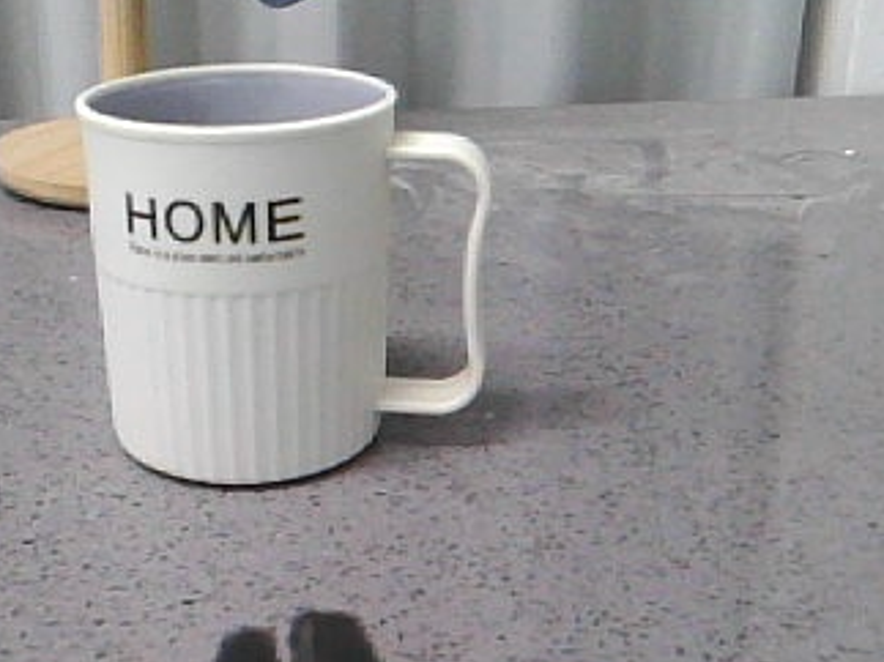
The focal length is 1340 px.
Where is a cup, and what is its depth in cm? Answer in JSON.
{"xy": [236, 179], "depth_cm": 31.9}
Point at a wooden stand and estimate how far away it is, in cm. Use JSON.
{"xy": [36, 160], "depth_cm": 62.4}
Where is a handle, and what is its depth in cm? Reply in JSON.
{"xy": [436, 398], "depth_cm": 37.1}
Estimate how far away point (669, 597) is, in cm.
30.4
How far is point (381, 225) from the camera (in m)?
0.35
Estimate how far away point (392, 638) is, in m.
0.29
